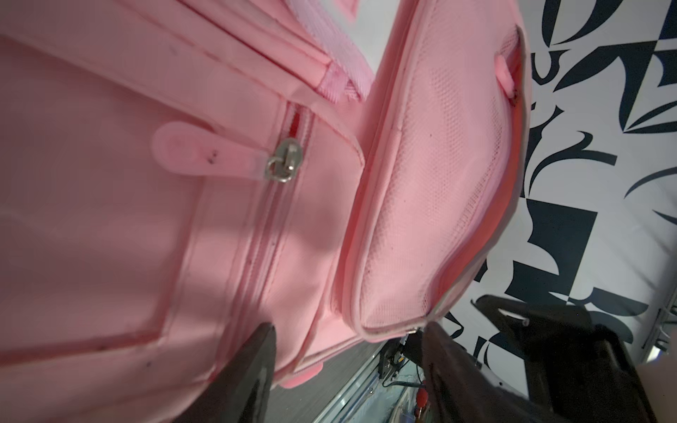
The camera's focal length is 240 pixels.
Depth reading at pixel [603, 133] (cm)? Reply in plain English.

It's about 52.0 cm away.

Range to pixel [277, 114] (cm)? Reply in plain English.

8.0 cm or so.

quick q: pixel [280, 343] under 5 cm from the cam? Write 1 for yes and 0 for no.

0

